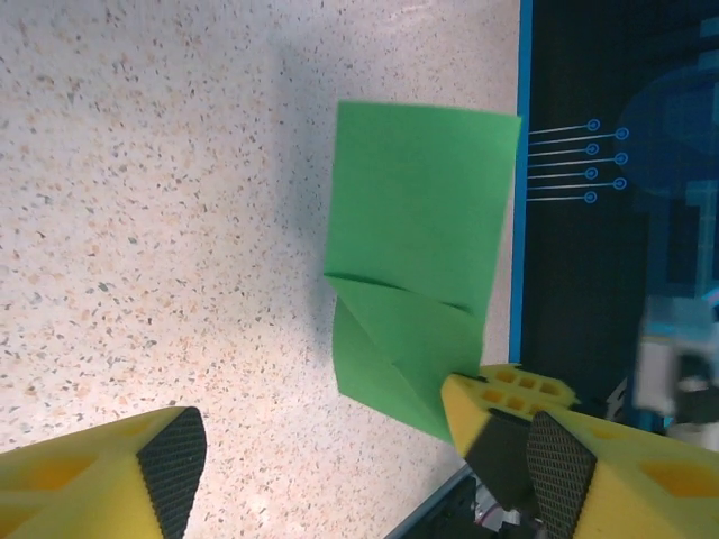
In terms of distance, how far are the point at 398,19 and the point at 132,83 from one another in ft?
0.885

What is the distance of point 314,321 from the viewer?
325 millimetres

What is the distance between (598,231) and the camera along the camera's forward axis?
2.196 ft

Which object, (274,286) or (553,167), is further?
(553,167)

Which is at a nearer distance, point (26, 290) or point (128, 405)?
point (26, 290)

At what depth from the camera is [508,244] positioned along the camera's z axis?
0.654m

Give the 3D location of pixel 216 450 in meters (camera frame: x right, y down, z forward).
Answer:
(-0.086, 0.109, 0.261)

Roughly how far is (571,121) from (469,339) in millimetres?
596

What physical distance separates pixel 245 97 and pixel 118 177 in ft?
0.313

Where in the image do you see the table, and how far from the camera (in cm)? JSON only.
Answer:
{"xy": [145, 225], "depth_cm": 22.2}

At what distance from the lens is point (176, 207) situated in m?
0.235

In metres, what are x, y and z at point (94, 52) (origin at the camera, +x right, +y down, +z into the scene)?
(-0.122, -0.100, 0.199)

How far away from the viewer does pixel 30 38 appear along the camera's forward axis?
0.181 m

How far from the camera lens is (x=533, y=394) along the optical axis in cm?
22.2

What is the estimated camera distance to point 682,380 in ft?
0.529

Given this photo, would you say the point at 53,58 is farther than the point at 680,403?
Yes

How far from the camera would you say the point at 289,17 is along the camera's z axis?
0.955 feet
